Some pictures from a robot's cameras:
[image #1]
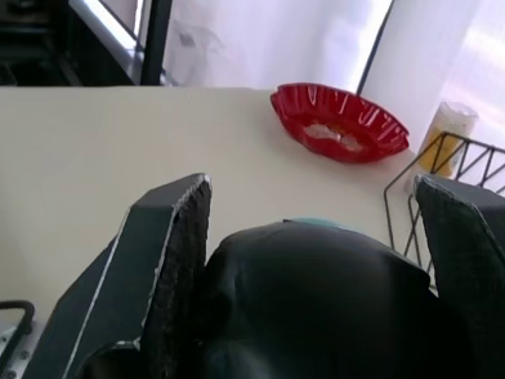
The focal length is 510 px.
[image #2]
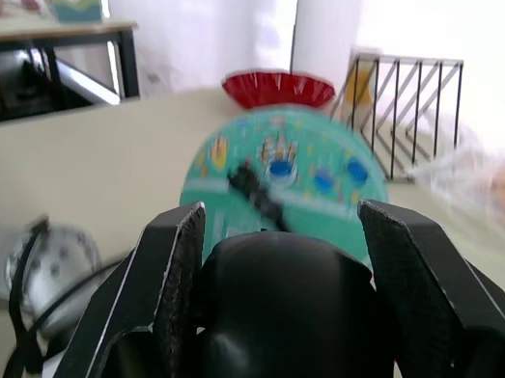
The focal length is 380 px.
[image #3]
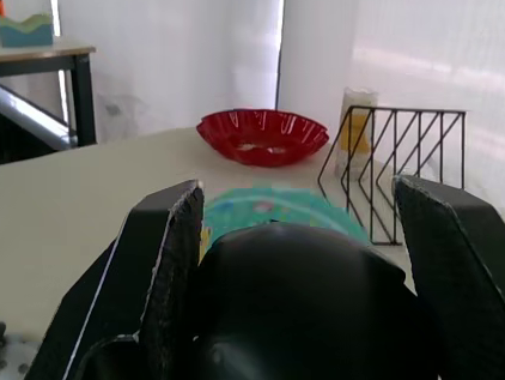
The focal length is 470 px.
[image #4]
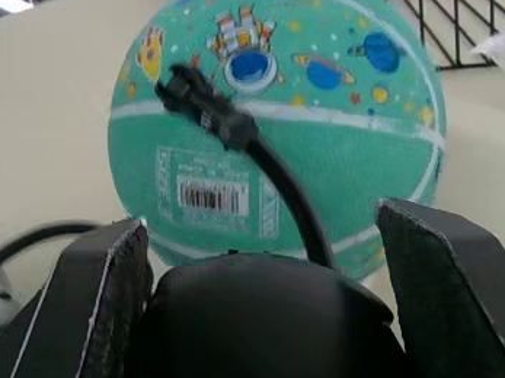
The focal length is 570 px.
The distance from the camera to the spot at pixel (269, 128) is 232 millimetres.
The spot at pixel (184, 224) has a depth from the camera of 254 millimetres.
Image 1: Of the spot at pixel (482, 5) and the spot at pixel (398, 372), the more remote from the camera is the spot at pixel (482, 5).
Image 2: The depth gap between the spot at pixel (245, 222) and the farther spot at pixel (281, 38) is 831 millimetres.
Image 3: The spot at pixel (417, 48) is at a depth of 846 millimetres.
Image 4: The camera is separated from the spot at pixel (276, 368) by 71 millimetres.
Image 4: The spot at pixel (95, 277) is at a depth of 71 millimetres.
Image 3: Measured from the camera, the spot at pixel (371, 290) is 78 millimetres away.
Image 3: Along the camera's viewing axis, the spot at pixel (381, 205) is 690 millimetres out.
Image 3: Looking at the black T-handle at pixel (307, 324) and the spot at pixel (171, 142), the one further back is the spot at pixel (171, 142).
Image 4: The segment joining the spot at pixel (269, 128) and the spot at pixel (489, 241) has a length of 161 millimetres.
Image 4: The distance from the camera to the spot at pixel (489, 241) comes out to 75 millimetres.
